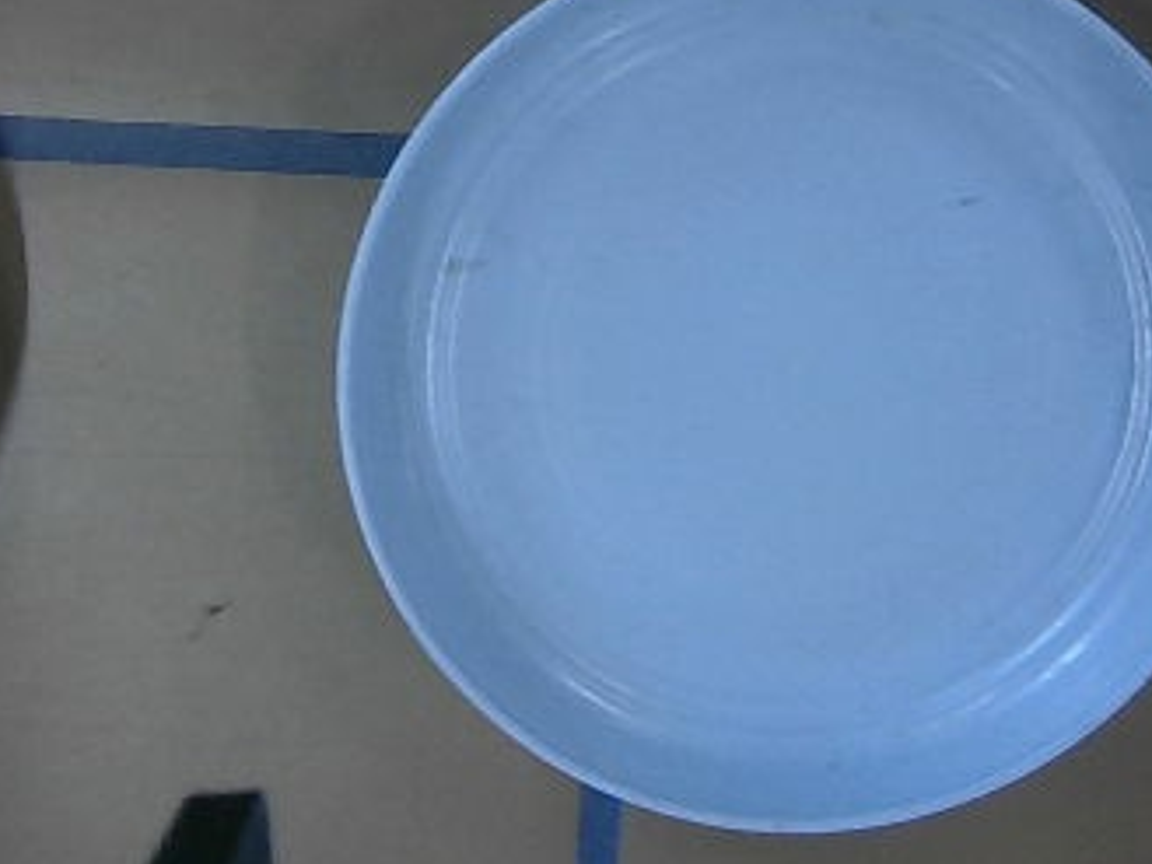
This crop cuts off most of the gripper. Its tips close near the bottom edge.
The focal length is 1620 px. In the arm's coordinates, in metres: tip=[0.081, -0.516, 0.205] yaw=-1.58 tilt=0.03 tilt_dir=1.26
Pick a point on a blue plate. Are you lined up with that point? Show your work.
Blue plate: at (807, 372)
Where the gripper would land: (720, 415)
Offset right in the image ≈ 0.020 m
Offset up in the image ≈ 0.009 m
Image right, in the arm's axes = (cos(yaw), sin(yaw)) = (cos(-1.58), sin(-1.58)) = (-0.009, -1.000)
Image up, in the arm's axes = (-sin(yaw), cos(yaw)) = (1.000, -0.009)
Move = offset right × image right + offset up × image up = 0.020 × (-0.009, -1.000) + 0.009 × (1.000, -0.009) = (0.009, -0.020) m
Target = tip + move = (0.081, -0.516) + (0.009, -0.020) = (0.090, -0.536) m
Length of the move = √(0.009² + (-0.020)²) = 0.022 m
Lined up (within 0.02 m)? 0.022 ≥ 0.02, so no
